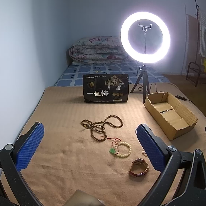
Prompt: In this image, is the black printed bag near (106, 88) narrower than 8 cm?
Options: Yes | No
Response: No

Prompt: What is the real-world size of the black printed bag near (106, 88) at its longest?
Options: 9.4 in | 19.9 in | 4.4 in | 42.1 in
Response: 9.4 in

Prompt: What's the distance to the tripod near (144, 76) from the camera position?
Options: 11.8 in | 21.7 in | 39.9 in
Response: 21.7 in

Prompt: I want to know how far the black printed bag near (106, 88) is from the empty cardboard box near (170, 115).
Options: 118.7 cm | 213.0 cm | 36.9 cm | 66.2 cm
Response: 36.9 cm

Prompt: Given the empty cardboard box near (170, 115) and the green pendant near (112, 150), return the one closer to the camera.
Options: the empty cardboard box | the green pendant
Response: the green pendant

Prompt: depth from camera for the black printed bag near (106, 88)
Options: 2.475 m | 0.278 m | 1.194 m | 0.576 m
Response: 0.576 m

